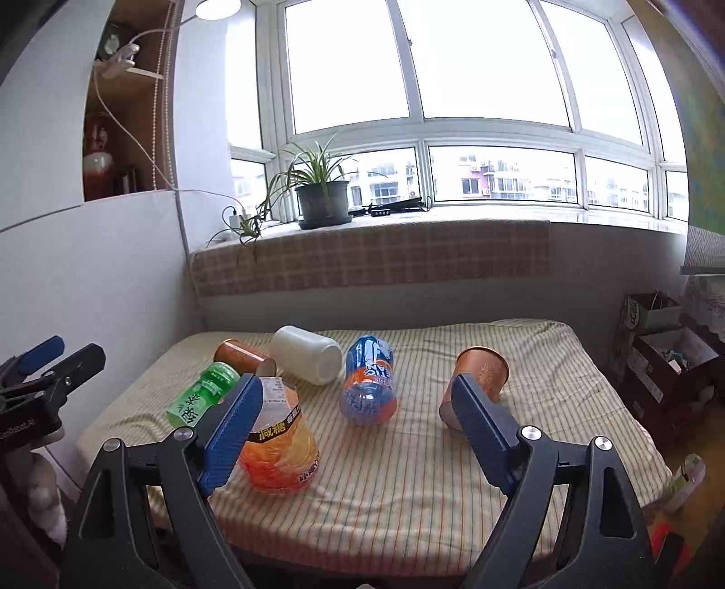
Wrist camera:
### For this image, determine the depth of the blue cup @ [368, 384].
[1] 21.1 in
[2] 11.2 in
2

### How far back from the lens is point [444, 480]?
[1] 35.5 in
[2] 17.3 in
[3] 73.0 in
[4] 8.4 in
4

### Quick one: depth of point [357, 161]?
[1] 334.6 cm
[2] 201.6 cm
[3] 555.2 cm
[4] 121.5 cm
4

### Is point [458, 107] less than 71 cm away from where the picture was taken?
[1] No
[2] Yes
1

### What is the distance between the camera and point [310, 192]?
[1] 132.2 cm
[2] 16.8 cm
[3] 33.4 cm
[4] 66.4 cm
4

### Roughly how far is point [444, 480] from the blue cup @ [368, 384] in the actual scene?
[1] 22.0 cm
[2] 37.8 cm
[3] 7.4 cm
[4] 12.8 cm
4

